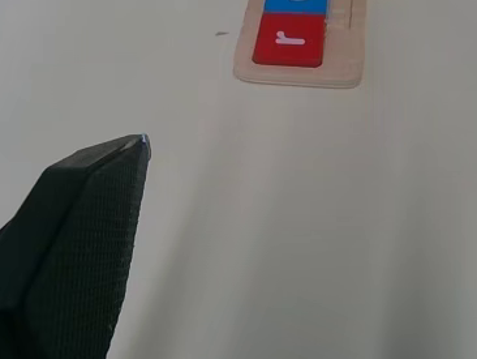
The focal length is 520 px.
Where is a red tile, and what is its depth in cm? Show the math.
Pixel: (291, 38)
Edge pixels: (258, 37), (323, 42)
Size in pixels = sqrt((323 - 258)**2 + (42 - 37)**2) = 65 px
Real size ~ 3.2 cm
Distance from the camera = focal length * real size / size in pixels = 520 * 3.2 / 65 = 25.6 cm
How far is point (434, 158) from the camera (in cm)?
21.0
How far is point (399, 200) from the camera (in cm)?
20.1
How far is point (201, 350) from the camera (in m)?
0.173
